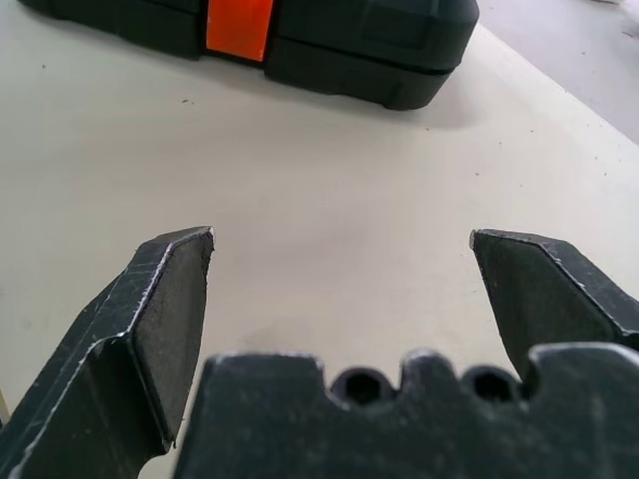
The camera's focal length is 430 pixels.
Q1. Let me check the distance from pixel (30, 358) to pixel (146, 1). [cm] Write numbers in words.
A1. Sixteen centimetres

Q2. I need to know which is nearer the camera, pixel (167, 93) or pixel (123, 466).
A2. Pixel (123, 466)

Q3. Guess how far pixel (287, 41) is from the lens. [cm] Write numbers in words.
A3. Twenty-one centimetres

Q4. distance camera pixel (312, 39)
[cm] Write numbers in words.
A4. Twenty-one centimetres

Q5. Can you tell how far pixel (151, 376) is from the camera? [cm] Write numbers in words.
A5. Six centimetres

